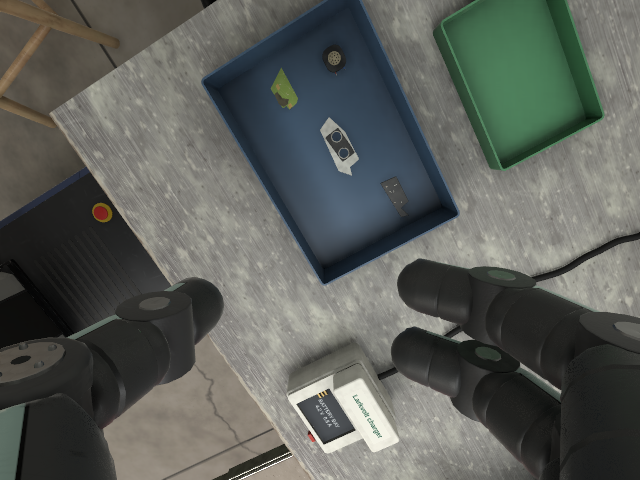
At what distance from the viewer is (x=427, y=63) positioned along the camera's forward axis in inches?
11.49

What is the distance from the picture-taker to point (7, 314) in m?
0.805

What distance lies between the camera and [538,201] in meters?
0.321

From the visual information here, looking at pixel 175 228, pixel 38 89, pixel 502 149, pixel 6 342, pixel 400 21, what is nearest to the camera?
pixel 400 21

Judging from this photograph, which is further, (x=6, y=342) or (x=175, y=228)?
(x=6, y=342)

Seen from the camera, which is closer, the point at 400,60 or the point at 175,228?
the point at 400,60

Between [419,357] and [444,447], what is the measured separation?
338 millimetres

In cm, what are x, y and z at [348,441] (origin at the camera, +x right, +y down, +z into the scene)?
(2.9, 20.4, 35.1)

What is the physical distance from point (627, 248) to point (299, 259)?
1.031 feet

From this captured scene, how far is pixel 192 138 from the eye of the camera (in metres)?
0.309

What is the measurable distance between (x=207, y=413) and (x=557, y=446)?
1.431 m

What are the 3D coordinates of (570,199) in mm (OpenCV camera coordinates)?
(231, -37, 320)

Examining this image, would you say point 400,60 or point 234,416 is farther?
point 234,416

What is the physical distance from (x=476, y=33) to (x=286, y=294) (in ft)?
0.928

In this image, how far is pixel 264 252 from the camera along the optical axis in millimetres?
335

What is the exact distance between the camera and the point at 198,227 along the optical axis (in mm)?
329

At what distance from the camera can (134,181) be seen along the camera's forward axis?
0.319 m

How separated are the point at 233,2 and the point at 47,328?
952 mm

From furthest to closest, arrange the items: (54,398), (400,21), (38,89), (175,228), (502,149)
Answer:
(38,89) → (175,228) → (502,149) → (400,21) → (54,398)

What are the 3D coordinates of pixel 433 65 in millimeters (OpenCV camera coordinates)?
(96, -147, 292)

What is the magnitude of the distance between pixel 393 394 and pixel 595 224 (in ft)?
0.854

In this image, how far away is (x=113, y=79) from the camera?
0.296 metres

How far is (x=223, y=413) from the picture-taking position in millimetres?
1298
